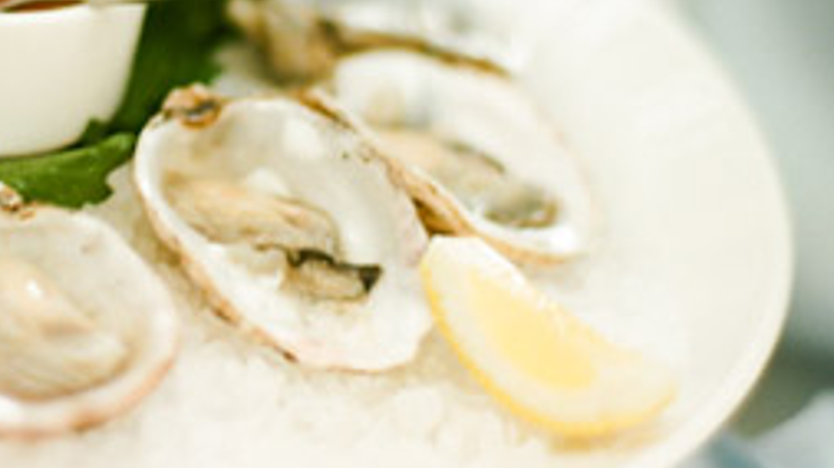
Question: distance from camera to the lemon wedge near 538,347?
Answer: 56.9 centimeters

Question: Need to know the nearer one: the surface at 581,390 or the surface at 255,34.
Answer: the surface at 581,390

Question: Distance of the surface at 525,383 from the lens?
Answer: 56.1 centimeters

